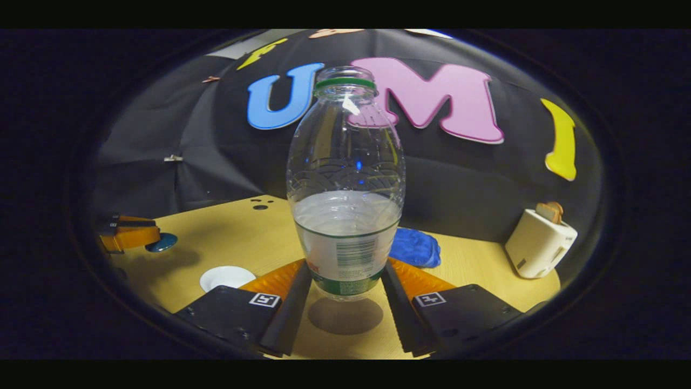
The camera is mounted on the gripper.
In the real scene, the spot at (263, 187) and the spot at (388, 195) are separated by 27.3 in, point to point.
The distance between the lens and the spot at (221, 160) is 20.6 in.
Comparing how far the spot at (376, 221) and the spot at (467, 206) are from the camera, the nearer is the spot at (376, 221).
The actual distance between the spot at (376, 221) and the spot at (221, 160) is close to 30.0 in.
Between the spot at (390, 262) and the spot at (367, 240), the greater distance from the camera belongs to the spot at (390, 262).
The z-distance from the camera to the spot at (388, 195) is 3.2 in.
The scene depth at the spot at (263, 187) is 25.7 in.
